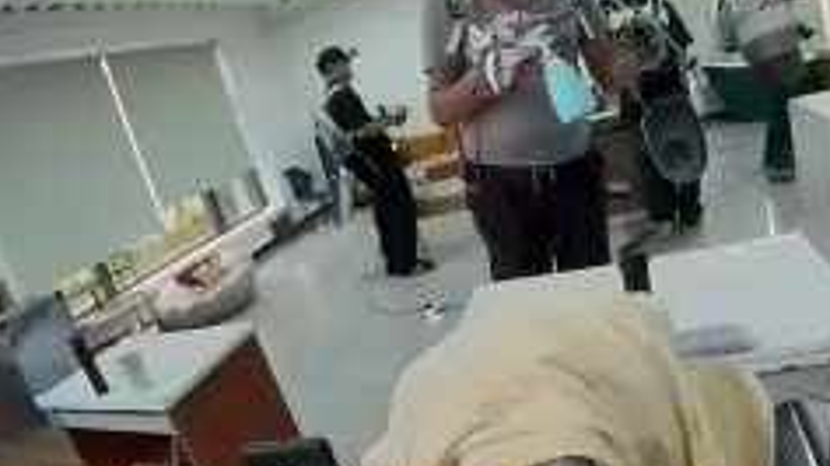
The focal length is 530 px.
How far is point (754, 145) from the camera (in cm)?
393.5
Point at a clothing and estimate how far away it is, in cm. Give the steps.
Location: (541, 218)
Opposite edges: (479, 221), (604, 207)
Size in the image = sqrt((604 - 479)^2 + (221 - 207)^2) = 126 px
Physical size: about 34.6 cm
Distance from the camera = focal length * physical size / size in the image = 530 * 34.6 / 126 = 145.5 cm
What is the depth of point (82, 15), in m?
4.07
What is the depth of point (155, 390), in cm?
122.5
